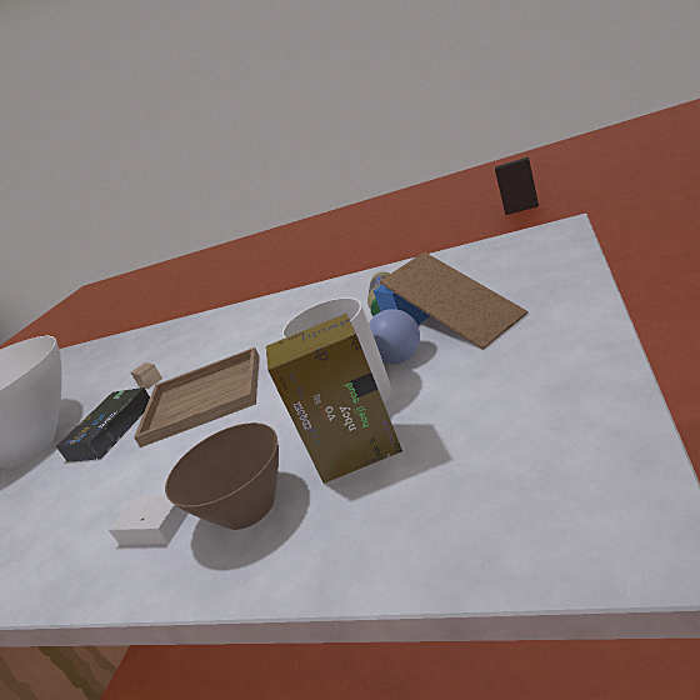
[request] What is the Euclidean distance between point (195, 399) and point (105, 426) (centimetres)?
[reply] Around 12.3 centimetres
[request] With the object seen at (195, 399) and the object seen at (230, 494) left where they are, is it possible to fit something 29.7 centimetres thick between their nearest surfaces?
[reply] No
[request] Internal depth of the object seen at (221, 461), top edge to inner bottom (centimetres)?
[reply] Around 5.7 centimetres
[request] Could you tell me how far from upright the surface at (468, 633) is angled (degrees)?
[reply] Around 0 degrees
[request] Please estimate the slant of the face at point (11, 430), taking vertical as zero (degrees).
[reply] Around 32 degrees
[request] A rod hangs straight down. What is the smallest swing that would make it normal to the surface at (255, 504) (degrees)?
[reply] Around 63 degrees
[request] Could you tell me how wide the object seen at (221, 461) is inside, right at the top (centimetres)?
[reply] Around 11.1 centimetres
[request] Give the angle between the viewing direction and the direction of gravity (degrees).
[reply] Around 64 degrees
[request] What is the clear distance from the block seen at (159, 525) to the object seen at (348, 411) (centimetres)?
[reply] Around 14.3 centimetres
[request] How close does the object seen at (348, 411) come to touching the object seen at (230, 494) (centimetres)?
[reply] Around 2.2 centimetres
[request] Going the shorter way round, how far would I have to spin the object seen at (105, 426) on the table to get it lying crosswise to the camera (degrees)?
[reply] Around 72 degrees
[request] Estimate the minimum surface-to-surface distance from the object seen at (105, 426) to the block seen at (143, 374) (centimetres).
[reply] Around 4.3 centimetres
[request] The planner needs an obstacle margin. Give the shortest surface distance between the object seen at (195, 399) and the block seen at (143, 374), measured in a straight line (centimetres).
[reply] Around 4.5 centimetres
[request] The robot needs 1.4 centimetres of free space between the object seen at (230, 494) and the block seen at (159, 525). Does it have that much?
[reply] Yes
